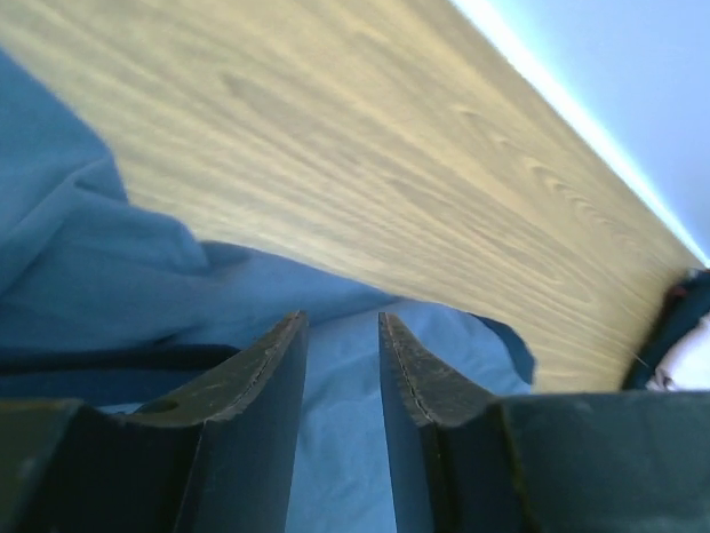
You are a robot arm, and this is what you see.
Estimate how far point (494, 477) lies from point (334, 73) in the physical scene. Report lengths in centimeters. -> 25.6 centimeters.
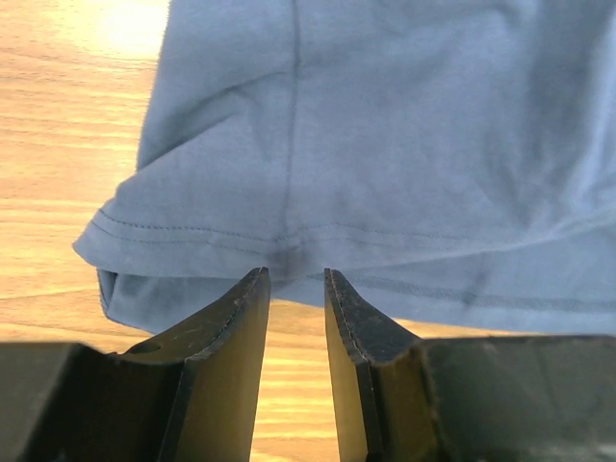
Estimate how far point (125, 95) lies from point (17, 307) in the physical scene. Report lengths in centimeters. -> 11.9 centimeters.
